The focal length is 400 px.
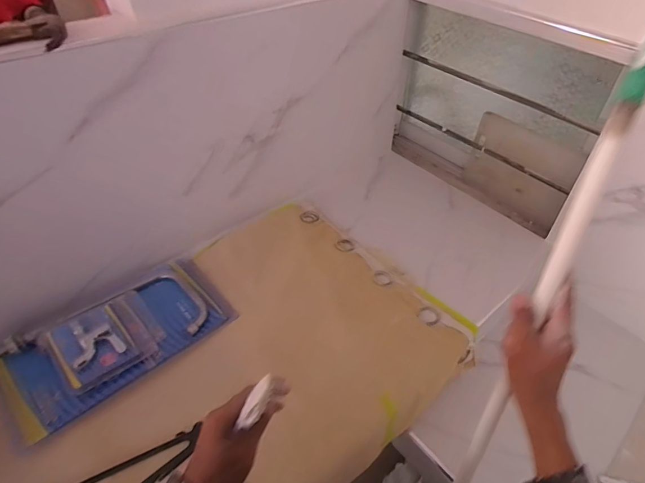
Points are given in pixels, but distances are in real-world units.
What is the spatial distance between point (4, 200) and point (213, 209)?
40.0 cm

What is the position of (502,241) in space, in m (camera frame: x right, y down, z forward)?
(0.485, 0.001, 1.042)

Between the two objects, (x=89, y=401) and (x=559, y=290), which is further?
(x=89, y=401)

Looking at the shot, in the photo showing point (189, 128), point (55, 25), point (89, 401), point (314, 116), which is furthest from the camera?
point (314, 116)

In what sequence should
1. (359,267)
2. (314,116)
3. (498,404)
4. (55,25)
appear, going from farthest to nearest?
(314,116), (359,267), (55,25), (498,404)

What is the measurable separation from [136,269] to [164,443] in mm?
409

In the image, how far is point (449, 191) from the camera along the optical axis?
1.23m

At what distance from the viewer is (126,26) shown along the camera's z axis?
737 mm

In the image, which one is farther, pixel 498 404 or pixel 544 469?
pixel 498 404

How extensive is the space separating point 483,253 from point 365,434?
55.7cm

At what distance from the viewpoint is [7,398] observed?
2.623 feet

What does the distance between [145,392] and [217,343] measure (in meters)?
0.15

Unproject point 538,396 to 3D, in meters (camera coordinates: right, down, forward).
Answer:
(0.233, 0.168, 0.413)

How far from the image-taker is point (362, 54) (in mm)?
1092

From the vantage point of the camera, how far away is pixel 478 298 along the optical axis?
915mm

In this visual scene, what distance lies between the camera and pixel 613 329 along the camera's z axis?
37.04 inches

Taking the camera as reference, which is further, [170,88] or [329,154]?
[329,154]

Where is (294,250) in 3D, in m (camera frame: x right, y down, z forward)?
(-0.065, 0.023, 1.014)

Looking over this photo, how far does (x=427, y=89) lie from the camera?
1.39m

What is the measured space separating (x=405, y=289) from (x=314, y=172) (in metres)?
0.48

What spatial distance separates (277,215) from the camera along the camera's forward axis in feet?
3.69

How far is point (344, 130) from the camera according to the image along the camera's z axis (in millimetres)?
1215

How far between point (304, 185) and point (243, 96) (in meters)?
0.36
